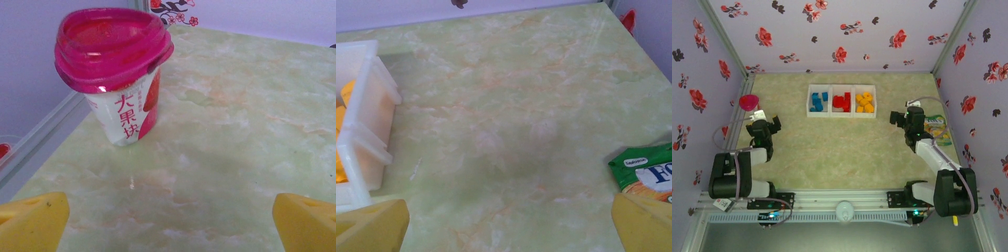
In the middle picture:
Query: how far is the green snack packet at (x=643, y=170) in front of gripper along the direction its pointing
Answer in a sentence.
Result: Looking down the gripper's axis, the fingertips are behind the green snack packet at (x=643, y=170) by 103 mm.
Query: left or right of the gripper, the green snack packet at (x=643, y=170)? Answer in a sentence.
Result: From the hand's current position, the green snack packet at (x=643, y=170) is to the right.
